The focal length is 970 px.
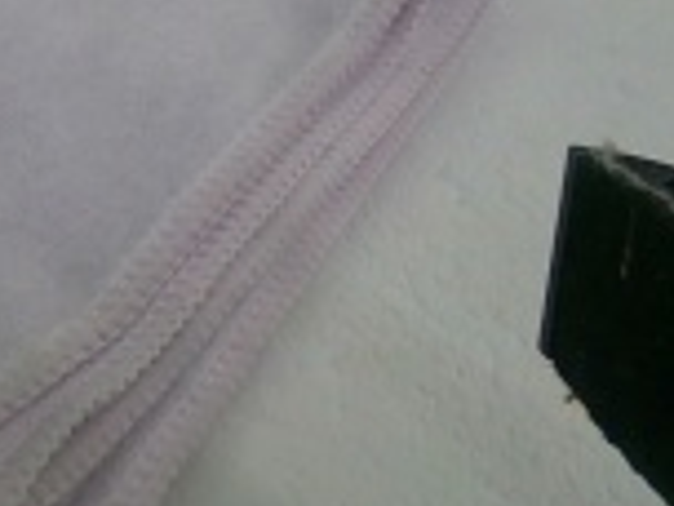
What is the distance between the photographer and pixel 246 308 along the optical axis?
164 mm

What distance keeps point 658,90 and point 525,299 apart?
6.6cm

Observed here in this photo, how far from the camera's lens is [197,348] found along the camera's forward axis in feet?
0.507

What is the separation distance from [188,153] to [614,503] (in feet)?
0.273

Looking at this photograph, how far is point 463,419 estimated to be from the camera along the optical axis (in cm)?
16.4

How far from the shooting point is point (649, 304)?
9.3 cm

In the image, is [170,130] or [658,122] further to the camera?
[658,122]

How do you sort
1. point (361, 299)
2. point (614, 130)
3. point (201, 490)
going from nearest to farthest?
point (201, 490) < point (361, 299) < point (614, 130)

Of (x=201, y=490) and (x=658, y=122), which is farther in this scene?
(x=658, y=122)

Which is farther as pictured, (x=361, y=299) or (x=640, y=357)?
(x=361, y=299)

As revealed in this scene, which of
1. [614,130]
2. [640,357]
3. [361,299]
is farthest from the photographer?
[614,130]

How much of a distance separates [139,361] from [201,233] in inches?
0.87

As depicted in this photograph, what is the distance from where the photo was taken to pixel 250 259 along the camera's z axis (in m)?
0.159

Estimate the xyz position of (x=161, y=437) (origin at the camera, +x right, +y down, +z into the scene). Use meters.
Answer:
(-0.027, 0.028, 0.146)

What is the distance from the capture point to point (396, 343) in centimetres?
16.9

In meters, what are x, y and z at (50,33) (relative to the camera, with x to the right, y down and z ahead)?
(-0.048, -0.038, 0.158)

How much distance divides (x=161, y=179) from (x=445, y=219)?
61mm

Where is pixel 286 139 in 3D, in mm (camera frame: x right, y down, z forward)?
(-9, -18, 157)

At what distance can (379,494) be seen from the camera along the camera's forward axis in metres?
0.154

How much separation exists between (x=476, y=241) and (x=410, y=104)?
32 mm

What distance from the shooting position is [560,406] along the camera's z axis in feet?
0.557

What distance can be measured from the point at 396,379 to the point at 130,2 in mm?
79

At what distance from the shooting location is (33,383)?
0.118 m
